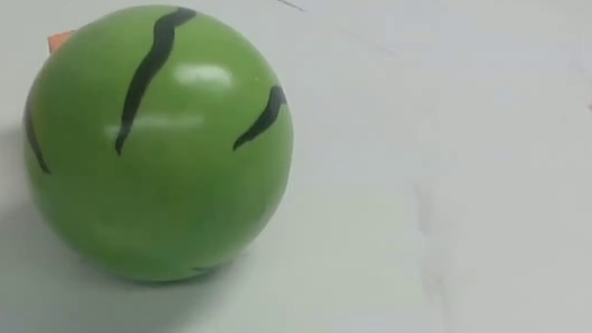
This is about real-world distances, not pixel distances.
| the spot at x=50, y=63 / the spot at x=268, y=255 distance | 3.3 in |
| estimated depth of the spot at x=483, y=306 | 11.1 in |
| distance camera to the spot at x=309, y=251 | 11.7 in |
| the spot at x=50, y=63 camera distance | 10.2 in |
| range to the spot at x=268, y=255 | 11.7 in |
| the spot at x=335, y=35 depth beyond the spot at x=532, y=150 | 2.0 in |
| the spot at x=309, y=251 → the spot at x=495, y=209 length | 2.3 in |
